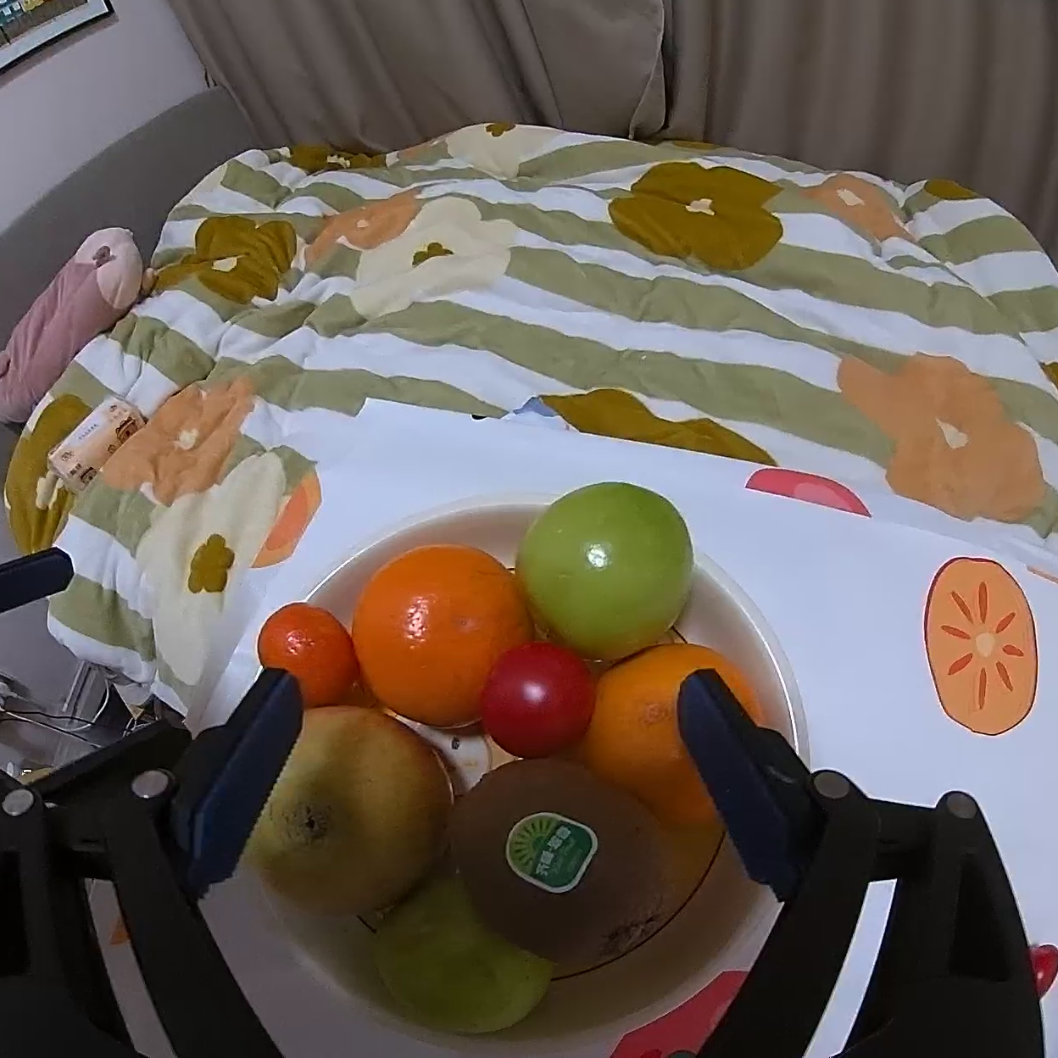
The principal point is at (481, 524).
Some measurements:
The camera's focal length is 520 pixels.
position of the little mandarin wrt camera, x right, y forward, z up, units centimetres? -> [-5.7, 15.9, -3.8]
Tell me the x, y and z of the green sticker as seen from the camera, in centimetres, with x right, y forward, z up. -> [1.6, 10.0, -7.3]
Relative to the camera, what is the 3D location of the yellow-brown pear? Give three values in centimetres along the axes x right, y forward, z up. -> [-3.5, 12.3, -7.4]
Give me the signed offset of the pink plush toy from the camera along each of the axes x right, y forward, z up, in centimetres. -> [-70.5, 60.4, 36.0]
